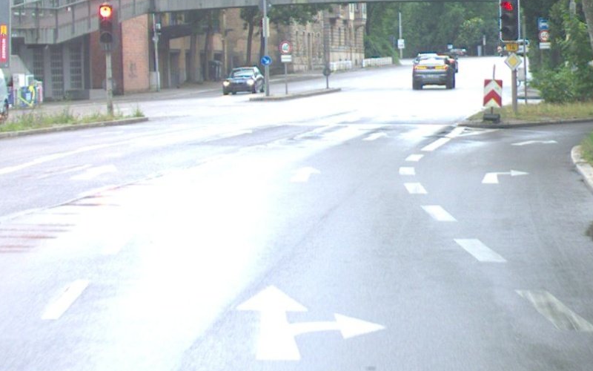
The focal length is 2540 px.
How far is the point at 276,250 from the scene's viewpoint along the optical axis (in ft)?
73.5

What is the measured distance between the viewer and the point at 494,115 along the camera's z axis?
225ft

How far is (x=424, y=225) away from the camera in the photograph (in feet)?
86.1

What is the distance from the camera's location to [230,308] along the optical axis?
16.8 meters

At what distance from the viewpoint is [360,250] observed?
22.7 metres

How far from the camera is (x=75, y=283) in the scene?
18.4 metres

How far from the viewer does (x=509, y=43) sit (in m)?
68.3

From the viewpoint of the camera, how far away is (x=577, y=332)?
50.7 feet
